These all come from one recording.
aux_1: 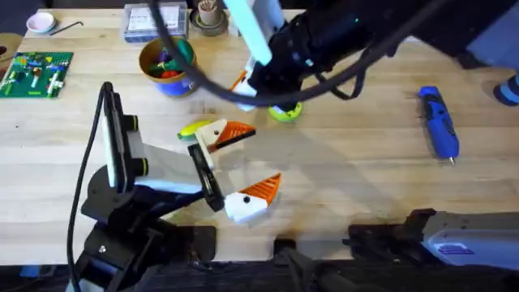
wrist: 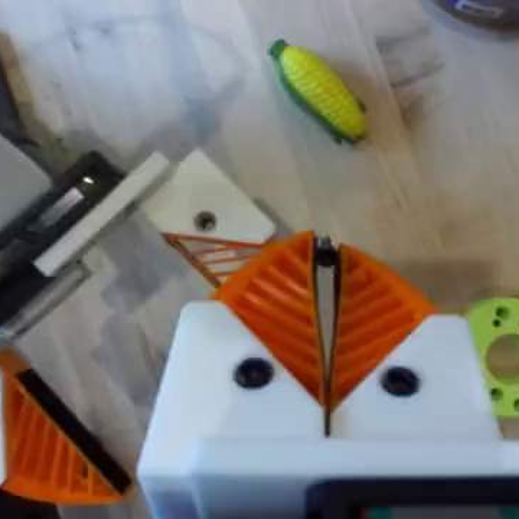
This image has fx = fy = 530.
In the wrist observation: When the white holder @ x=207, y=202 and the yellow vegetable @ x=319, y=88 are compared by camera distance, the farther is the yellow vegetable.
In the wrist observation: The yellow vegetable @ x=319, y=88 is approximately 3.6 cm in width.
